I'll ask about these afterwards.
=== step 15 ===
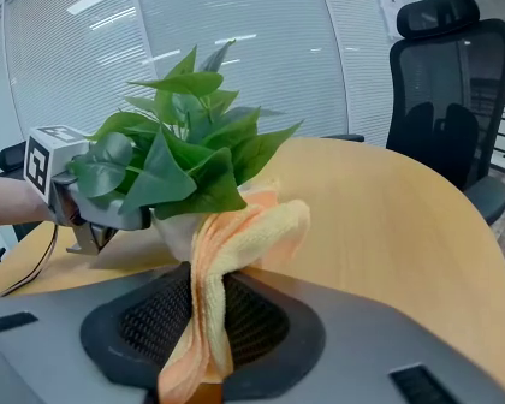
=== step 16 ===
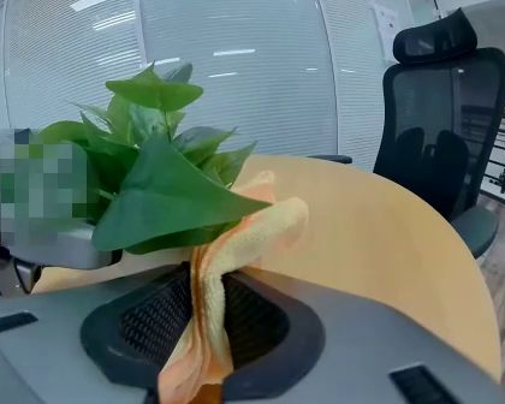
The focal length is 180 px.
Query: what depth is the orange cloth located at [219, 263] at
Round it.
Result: 10 centimeters
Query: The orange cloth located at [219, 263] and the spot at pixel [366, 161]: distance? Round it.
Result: 151 centimeters
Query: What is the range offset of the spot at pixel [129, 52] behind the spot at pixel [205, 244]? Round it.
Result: 49 centimeters
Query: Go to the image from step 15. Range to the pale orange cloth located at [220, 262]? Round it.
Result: 10 centimeters
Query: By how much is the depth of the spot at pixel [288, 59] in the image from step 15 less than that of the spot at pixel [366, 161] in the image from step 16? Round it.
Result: 45 centimeters
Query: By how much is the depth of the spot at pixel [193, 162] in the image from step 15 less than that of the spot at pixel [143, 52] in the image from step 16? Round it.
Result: 51 centimeters
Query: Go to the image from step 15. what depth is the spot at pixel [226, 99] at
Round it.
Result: 12 centimeters
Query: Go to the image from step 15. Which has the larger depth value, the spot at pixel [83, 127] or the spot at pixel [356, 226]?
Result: the spot at pixel [83, 127]
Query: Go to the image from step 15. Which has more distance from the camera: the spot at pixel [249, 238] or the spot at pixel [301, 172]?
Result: the spot at pixel [301, 172]
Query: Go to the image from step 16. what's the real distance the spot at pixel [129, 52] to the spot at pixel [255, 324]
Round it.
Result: 116 centimeters
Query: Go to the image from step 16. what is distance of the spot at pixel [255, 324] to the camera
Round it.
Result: 8 centimeters
